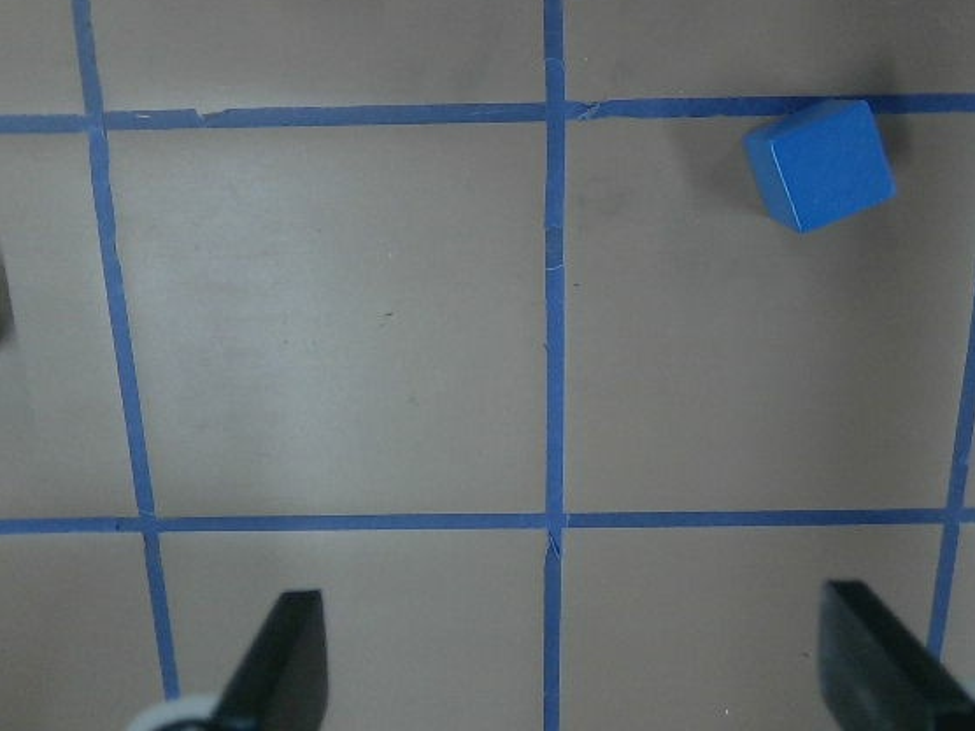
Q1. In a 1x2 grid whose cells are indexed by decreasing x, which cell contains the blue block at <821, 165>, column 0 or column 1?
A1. Column 0

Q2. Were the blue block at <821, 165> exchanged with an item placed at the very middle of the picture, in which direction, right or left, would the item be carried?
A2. Right

